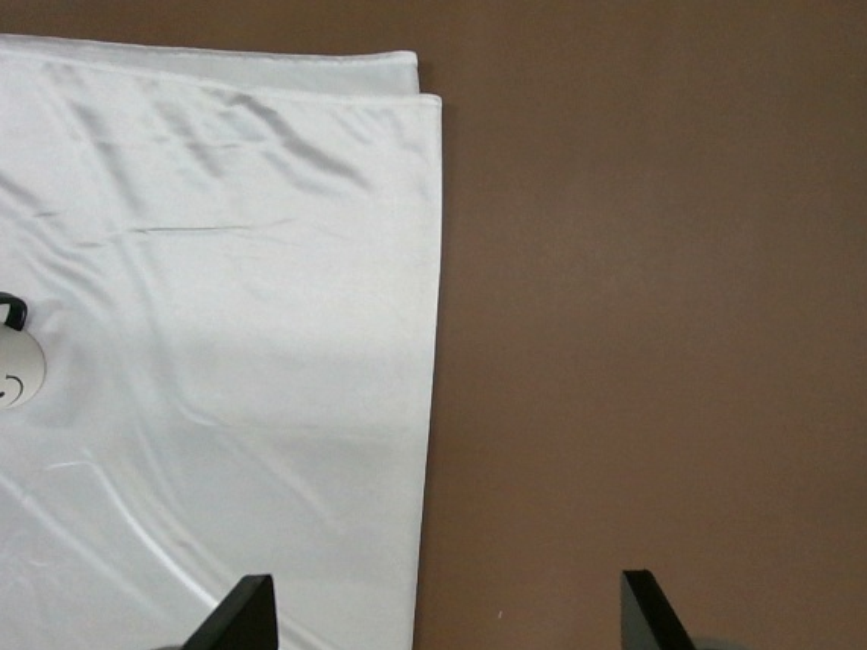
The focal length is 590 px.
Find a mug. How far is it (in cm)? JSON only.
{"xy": [15, 372], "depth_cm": 55.8}
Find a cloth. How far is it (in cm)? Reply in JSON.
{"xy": [228, 304], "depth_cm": 58.7}
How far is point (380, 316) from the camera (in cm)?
59.2
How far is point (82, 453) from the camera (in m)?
0.602
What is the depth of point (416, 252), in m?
0.584
